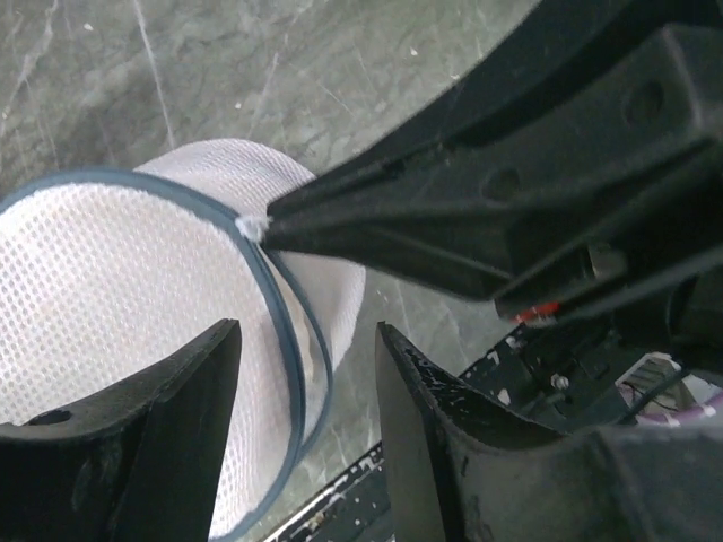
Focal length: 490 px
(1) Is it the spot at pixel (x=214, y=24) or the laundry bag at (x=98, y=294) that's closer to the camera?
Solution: the laundry bag at (x=98, y=294)
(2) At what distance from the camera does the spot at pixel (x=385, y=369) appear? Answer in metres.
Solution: 0.121m
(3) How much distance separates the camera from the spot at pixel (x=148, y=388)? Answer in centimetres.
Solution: 8.7cm
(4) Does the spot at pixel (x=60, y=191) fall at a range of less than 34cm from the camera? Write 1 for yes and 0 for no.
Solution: 1
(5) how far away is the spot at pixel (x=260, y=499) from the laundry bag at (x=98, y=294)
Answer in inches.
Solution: 3.8in
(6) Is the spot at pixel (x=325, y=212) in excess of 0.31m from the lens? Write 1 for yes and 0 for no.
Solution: 0
